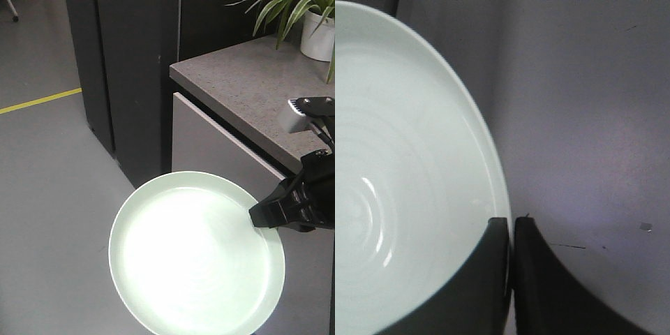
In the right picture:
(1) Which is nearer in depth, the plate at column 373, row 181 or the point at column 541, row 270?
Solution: The point at column 541, row 270
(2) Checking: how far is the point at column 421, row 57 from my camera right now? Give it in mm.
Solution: 139 mm
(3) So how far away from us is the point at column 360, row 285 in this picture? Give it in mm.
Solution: 155 mm
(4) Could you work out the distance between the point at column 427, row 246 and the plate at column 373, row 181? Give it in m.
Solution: 0.037 m
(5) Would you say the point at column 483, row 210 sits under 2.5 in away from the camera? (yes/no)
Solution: No
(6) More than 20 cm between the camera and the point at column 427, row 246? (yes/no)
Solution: No
